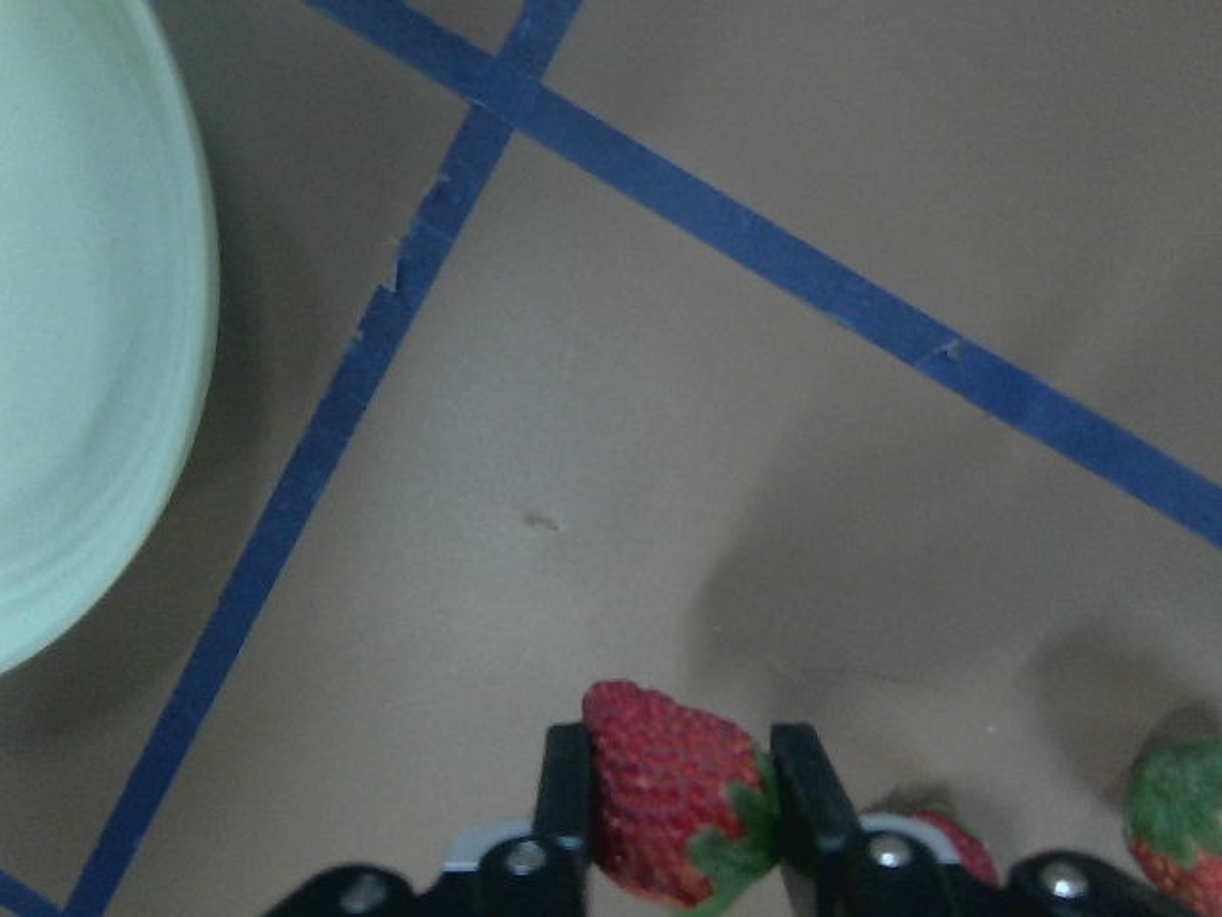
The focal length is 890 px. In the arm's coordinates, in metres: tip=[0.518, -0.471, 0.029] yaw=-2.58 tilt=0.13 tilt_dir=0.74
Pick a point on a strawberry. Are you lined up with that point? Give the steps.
Strawberry: pixel (684, 820)
Where the gripper would land: (681, 780)
Gap right in the image ≈ 0.002 m
Gap up in the image ≈ 0.006 m (measured parallel to the ground, though from here the point appears below the landing spot)
Image right, in the arm's axes = (cos(yaw), sin(yaw)) = (cos(-2.58), sin(-2.58)) = (-0.846, -0.533)
Image up, in the arm's axes = (-sin(yaw), cos(yaw)) = (0.533, -0.846)
Move = gap right × image right + gap up × image up = 0.002 × (-0.846, -0.533) + 0.006 × (0.533, -0.846) = (0.002, -0.006) m
Goal = tip + move = (0.518, -0.471) + (0.002, -0.006) = (0.520, -0.477) m
Distance to move = √(0.002² + (-0.006)²) = 0.006 m
Lined up (within 0.02 m)? 0.006 < 0.02, so yes
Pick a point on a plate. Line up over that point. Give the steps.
Plate: pixel (107, 234)
Where the gripper would land: (681, 780)
Gap right in the image ≈ -0.117 m
Gap up in the image ≈ 0.103 m
Image right, in the arm's axes = (cos(yaw), sin(yaw)) = (cos(-2.58), sin(-2.58)) = (-0.846, -0.533)
Image up, in the arm's axes = (-sin(yaw), cos(yaw)) = (0.533, -0.846)
Move = gap right × image right + gap up × image up = -0.117 × (-0.846, -0.533) + 0.103 × (0.533, -0.846) = (0.154, -0.025) m
Goal = tip + move = (0.518, -0.471) + (0.154, -0.025) = (0.672, -0.496) m
Distance to move = √(0.154² + (-0.025)²) = 0.156 m
Lined up before moving (within 0.02 m)? 0.156 ≥ 0.02, so no
